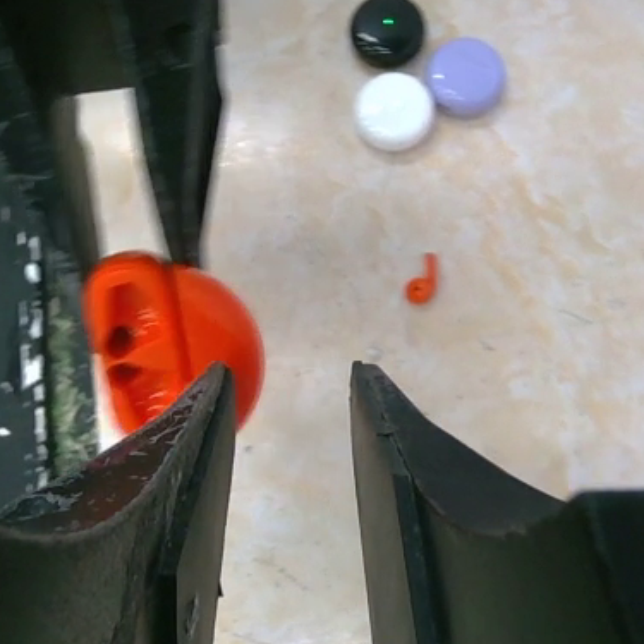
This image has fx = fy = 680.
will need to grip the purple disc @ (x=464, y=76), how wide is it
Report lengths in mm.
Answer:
48 millimetres
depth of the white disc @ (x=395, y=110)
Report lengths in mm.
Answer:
403 millimetres
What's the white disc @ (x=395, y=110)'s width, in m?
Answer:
0.047 metres
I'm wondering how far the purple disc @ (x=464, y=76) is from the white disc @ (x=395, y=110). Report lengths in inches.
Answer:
1.9 inches
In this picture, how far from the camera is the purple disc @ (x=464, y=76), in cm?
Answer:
40.7 centimetres
